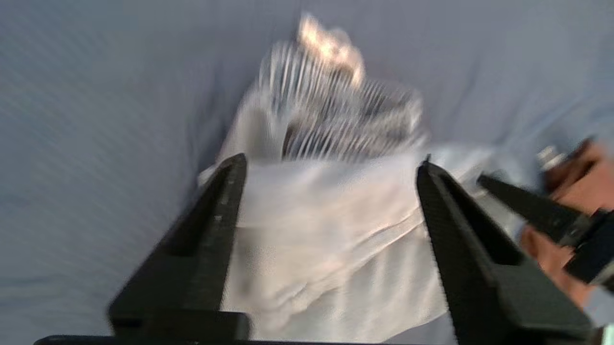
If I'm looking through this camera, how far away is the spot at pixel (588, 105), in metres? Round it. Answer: 0.57 m.
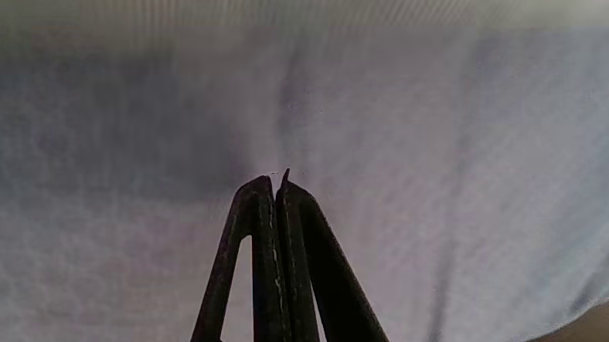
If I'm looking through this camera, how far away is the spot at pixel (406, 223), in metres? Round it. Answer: 0.18 m.
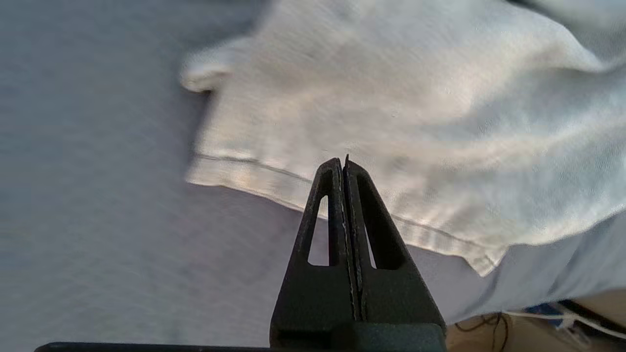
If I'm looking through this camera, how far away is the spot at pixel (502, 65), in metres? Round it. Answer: 0.20 m.
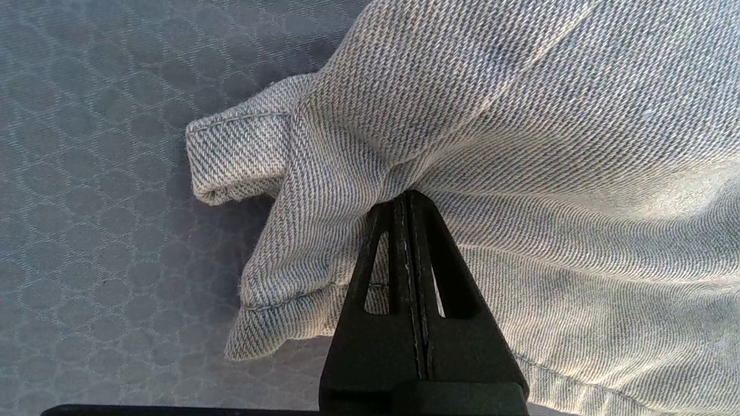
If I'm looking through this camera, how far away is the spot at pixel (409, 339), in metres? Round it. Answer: 0.08 m.
